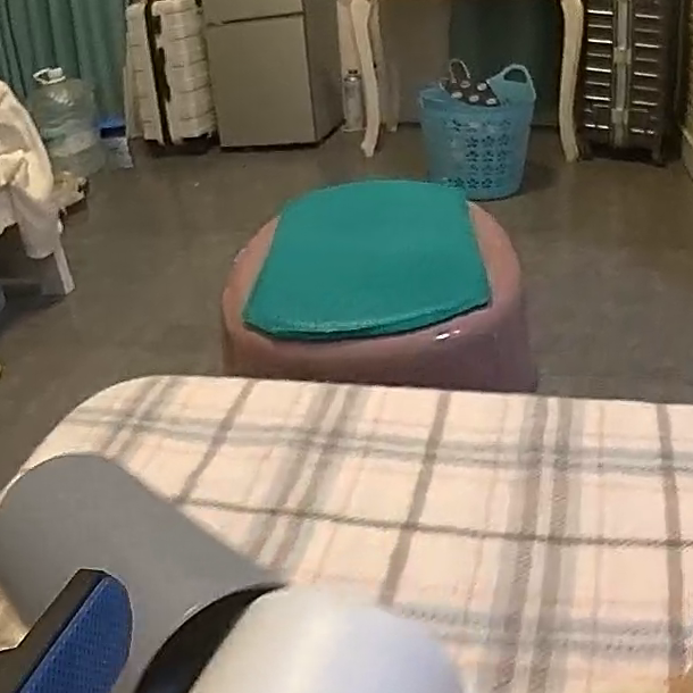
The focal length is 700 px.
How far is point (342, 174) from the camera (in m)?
2.21
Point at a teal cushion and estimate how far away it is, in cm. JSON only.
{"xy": [366, 256], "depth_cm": 57.8}
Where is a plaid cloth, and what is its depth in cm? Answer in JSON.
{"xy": [554, 537], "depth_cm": 26.1}
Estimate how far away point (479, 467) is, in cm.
29.6
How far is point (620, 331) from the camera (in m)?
1.35
